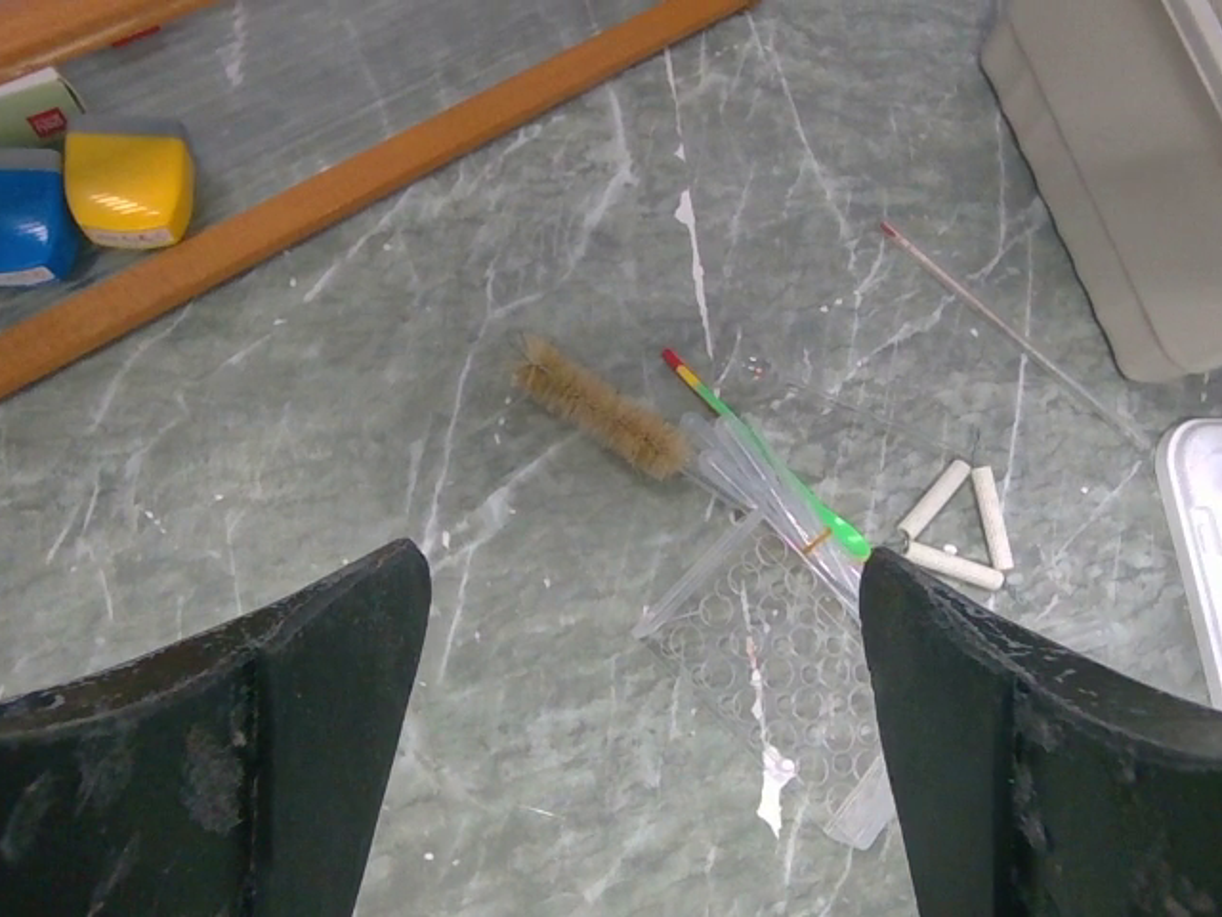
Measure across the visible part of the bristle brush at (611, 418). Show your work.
Physical size ≈ 8.9 cm
Edge pixels: (523, 360), (684, 467)
Size in pixels = √((684 - 523)² + (467 - 360)²) = 193 px
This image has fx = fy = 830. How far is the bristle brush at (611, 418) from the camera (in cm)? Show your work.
Depth = focal length · physical size / size in pixels = 830 · 8.9 / 193 = 38.3 cm
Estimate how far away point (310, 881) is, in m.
0.102
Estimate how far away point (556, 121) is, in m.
0.440
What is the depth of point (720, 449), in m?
0.390
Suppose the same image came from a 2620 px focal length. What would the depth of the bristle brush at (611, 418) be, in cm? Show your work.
Depth = focal length · physical size / size in pixels = 2620 · 8.9 / 193 = 120.8 cm
